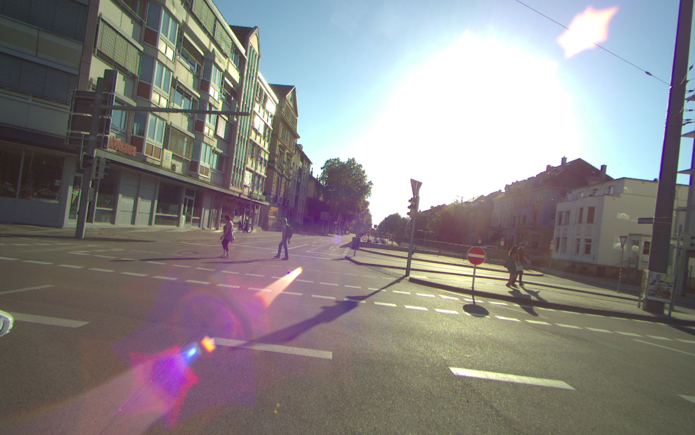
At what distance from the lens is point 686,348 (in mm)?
7411

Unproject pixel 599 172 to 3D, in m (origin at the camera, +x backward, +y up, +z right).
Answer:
(-61.38, 9.13, 43.03)

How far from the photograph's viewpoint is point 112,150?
61.9 ft

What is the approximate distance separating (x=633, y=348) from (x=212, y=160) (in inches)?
1307

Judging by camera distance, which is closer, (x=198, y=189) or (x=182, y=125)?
(x=182, y=125)

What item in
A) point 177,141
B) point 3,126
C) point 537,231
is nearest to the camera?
point 3,126

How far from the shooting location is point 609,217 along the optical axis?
41.1 metres

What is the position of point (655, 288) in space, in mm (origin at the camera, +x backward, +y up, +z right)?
(-11420, -1861, 9800)

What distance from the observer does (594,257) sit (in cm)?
4163

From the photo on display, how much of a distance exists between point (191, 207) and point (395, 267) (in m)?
21.6

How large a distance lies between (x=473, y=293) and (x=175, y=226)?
22.3 m

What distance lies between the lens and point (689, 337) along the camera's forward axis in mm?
8649

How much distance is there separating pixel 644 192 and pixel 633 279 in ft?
32.5

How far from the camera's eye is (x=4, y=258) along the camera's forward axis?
7673mm

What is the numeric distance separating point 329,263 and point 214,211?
762 inches

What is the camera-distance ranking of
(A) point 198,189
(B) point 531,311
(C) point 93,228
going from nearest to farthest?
(B) point 531,311, (C) point 93,228, (A) point 198,189

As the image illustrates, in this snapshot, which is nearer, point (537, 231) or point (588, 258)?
point (588, 258)

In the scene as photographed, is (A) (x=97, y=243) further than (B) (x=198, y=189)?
No

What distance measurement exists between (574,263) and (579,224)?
15.4ft

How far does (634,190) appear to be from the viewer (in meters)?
41.2

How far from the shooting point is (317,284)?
9.52 meters

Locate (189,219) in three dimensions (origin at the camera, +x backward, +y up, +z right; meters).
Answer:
(-30.89, 0.61, -13.77)

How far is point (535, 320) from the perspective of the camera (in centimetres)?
821
